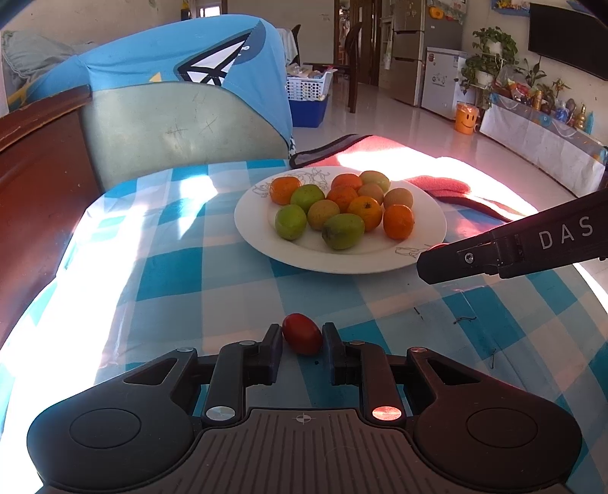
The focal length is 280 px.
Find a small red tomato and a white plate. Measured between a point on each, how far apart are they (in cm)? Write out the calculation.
Small red tomato: at (302, 334), depth ≈ 14.5 cm
White plate: at (258, 243), depth ≈ 22.4 cm
Offset in the image plane ≈ 6.3 cm
Depth offset = 22.4 - 14.5 = 7.9 cm
Straight-line distance = √(offset in the image plane² + depth offset²) = √(6.3² + 7.9²) = 10.1 cm
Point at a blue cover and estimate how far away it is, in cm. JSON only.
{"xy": [152, 54], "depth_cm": 26.6}
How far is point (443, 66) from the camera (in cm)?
201.7
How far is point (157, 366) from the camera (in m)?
0.081
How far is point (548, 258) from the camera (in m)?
0.068
